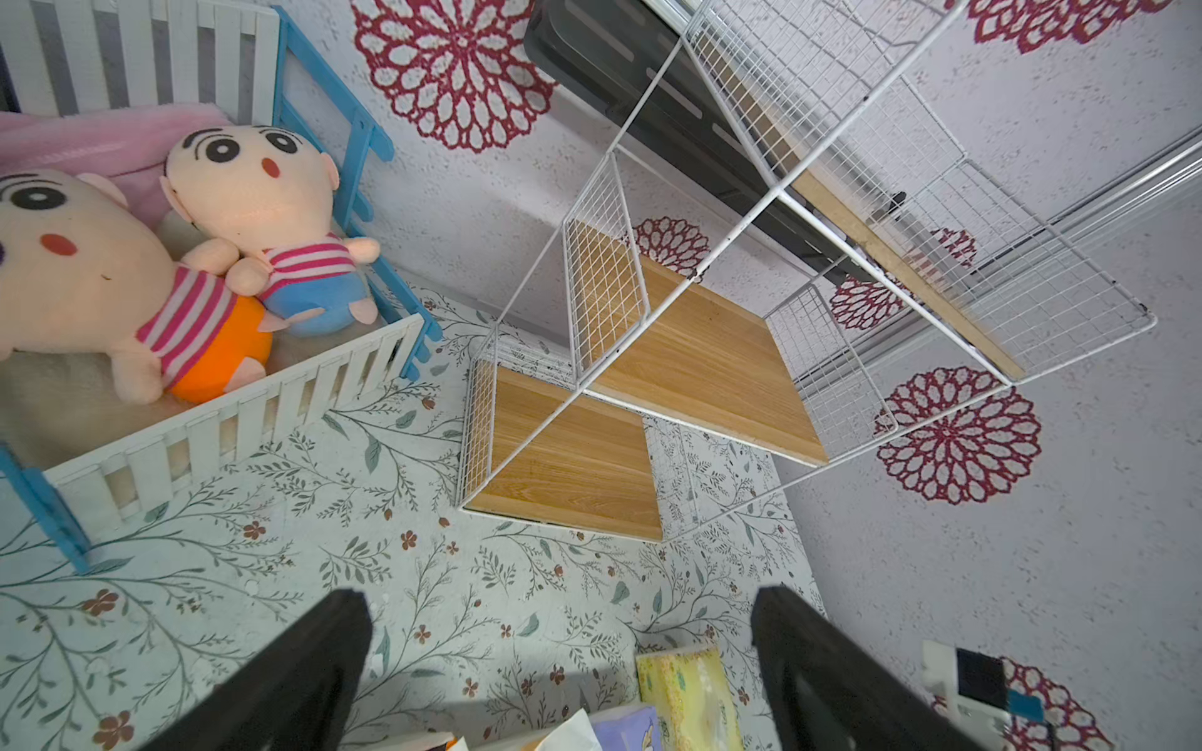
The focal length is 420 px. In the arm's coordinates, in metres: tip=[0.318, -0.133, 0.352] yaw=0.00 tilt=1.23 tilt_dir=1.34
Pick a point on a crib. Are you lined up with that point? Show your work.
Crib: pixel (85, 496)
Spot straight below the gripper: (323, 700)
Offset right in the picture ≈ -0.175 m
Offset up in the picture ≈ 0.085 m
Picture right, in the arm's axes = (cos(yaw), sin(yaw)) = (cos(0.00), sin(0.00)) = (1.000, 0.000)
Picture up, in the arm's axes = (-sin(yaw), cos(yaw)) = (0.000, 1.000)
Move = offset right * picture right + offset up * picture up = -0.175 * (1.000, 0.000) + 0.085 * (0.000, 1.000) = (-0.175, 0.085) m
New position = tip + move = (0.318, -0.133) + (-0.175, 0.085) = (0.143, -0.048) m
Distance to move = sqrt((-0.175)^2 + 0.085^2) = 0.195 m
Lined up (within 0.02 m)? 0.195 >= 0.02, so no
